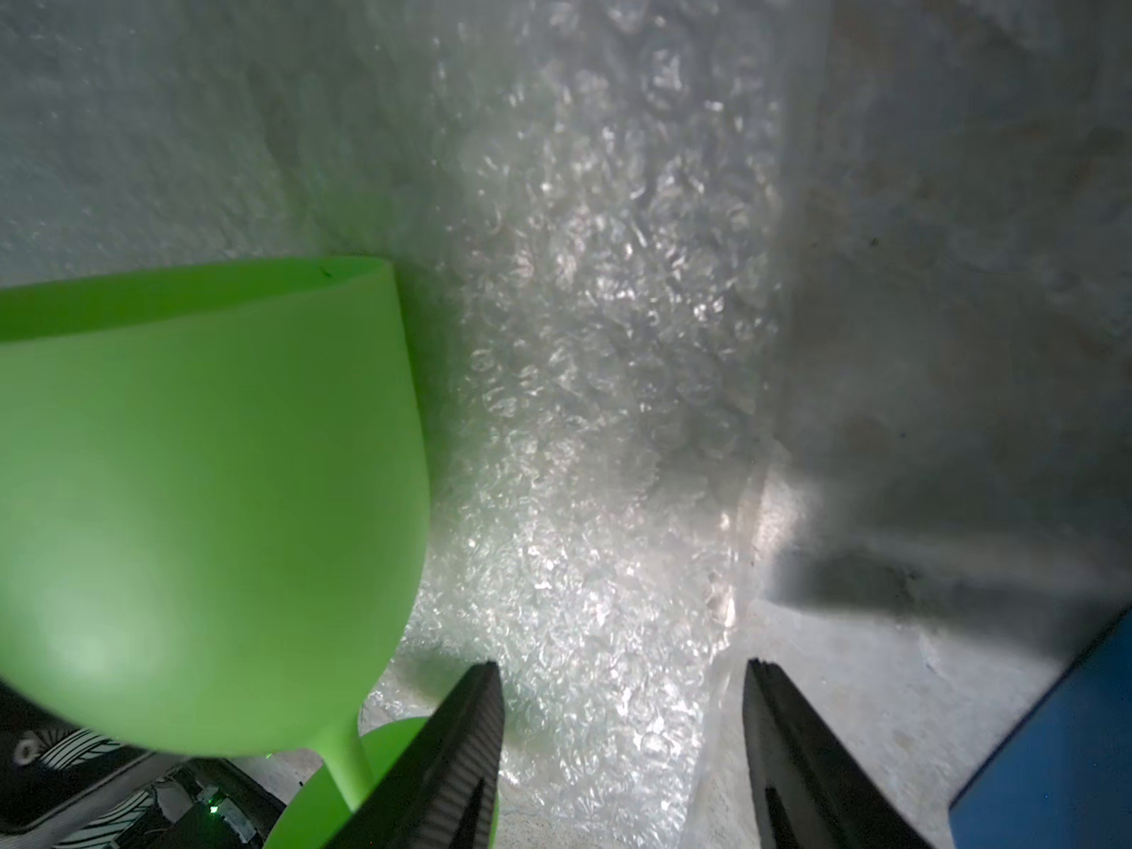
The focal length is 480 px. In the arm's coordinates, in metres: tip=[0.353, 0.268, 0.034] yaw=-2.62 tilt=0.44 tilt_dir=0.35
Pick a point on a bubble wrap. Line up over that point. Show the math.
Bubble wrap: at (551, 151)
Going straight down, the gripper lands at: (664, 587)
Error right in the picture ≈ -0.027 m
Error up in the picture ≈ 0.093 m
Picture right, in the arm's axes = (cos(yaw), sin(yaw)) = (cos(-2.62), sin(-2.62)) = (-0.867, -0.498)
Picture up, in the arm's axes = (-sin(yaw), cos(yaw)) = (0.498, -0.867)
Move = error right · picture right + error up · picture up = -0.027 · (-0.867, -0.498) + 0.093 · (0.498, -0.867) = (0.070, -0.067) m
Goal = tip + move = (0.353, 0.268) + (0.070, -0.067) = (0.423, 0.201) m
Distance to move = √(0.070² + (-0.067)²) = 0.097 m
Lined up to begin with (within 0.02 m)? 0.097 ≥ 0.02, so no
